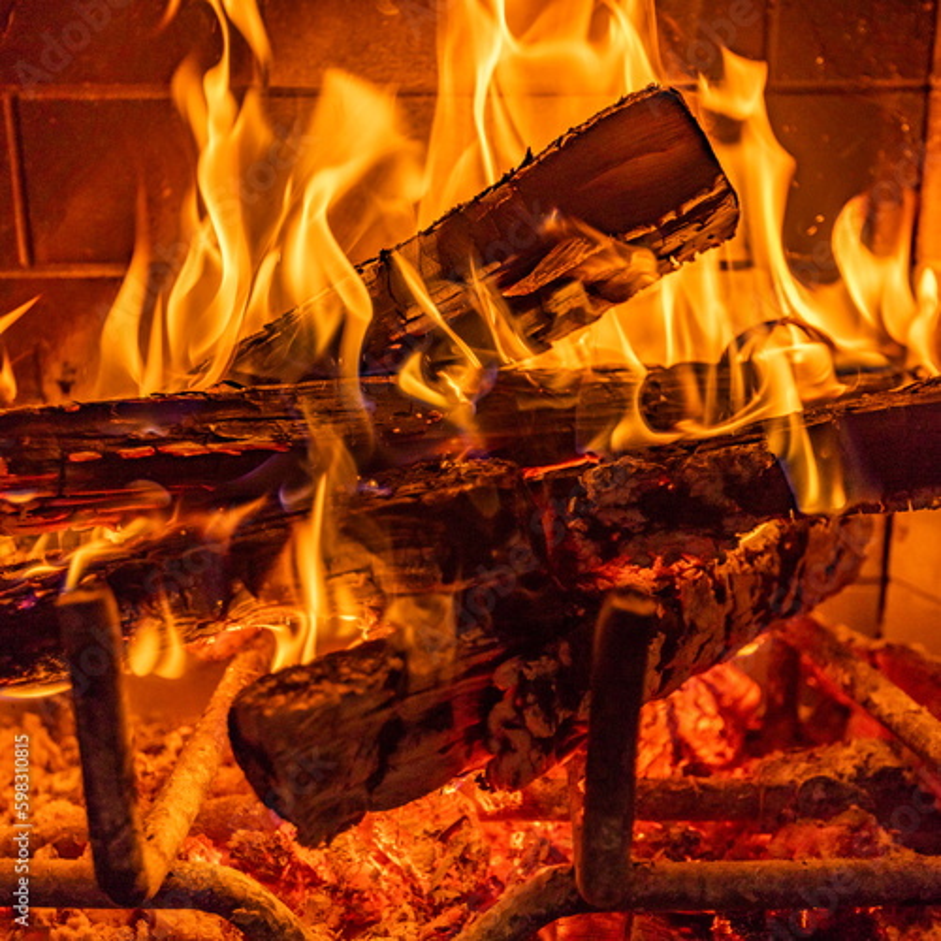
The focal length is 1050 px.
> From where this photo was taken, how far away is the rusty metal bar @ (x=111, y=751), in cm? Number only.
50.3
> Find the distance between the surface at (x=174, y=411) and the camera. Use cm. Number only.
64.2
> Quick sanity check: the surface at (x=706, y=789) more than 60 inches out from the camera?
nope
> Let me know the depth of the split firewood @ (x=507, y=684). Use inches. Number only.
22.2
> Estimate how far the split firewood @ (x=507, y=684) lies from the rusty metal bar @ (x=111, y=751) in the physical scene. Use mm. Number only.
201
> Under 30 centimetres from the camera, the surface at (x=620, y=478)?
nope
